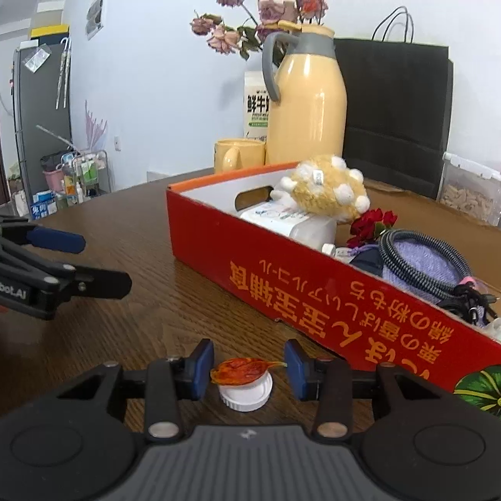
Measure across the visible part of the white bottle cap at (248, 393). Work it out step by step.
True size ≈ 2.8 cm
Opposite edges: (223, 402), (272, 386)
Size in the image = √((272 - 223)² + (402 - 386)²) = 52 px
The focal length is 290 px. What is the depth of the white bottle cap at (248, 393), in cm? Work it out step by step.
Depth = focal length × true size / size in the image = 290 × 2.8 / 52 = 15.6 cm
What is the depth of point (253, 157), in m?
0.48
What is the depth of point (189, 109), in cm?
92.9
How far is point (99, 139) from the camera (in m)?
1.59
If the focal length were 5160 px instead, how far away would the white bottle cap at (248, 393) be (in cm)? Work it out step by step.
Depth = focal length × true size / size in the image = 5160 × 2.8 / 52 = 277.8 cm
